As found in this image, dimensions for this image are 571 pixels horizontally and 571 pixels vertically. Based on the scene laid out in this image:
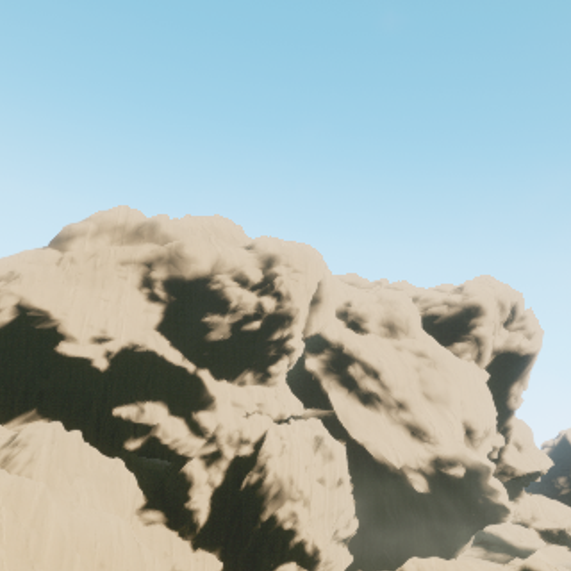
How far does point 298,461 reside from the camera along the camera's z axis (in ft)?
196

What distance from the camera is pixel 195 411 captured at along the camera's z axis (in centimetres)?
5948

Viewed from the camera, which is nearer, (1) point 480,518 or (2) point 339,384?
(1) point 480,518

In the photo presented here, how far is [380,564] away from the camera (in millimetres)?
68193

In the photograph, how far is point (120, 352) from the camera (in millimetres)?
60578

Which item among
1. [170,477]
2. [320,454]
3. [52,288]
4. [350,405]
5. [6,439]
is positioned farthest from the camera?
[350,405]

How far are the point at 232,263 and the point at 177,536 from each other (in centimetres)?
2961

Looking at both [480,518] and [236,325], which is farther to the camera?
[480,518]

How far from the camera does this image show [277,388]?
65036mm

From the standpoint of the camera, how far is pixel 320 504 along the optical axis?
211ft

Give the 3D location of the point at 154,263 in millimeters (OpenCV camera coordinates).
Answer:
(-15952, -2883, 69399)

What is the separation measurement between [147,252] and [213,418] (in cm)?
2297

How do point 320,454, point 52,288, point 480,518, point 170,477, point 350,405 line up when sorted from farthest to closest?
point 350,405
point 480,518
point 320,454
point 52,288
point 170,477

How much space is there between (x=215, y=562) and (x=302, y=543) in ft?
30.3

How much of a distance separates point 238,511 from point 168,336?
1879 cm

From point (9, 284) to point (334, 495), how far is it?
135 ft

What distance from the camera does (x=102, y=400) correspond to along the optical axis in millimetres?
58610

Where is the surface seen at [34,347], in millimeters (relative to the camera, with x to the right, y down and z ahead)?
(-25147, 5935, 58452)

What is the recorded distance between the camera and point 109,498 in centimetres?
4890

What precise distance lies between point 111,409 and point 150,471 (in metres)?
7.33

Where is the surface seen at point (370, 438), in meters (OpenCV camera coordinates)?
(10.38, 18.40, 73.70)

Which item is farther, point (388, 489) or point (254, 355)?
point (388, 489)

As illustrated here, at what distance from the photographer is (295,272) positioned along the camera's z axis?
68926 millimetres
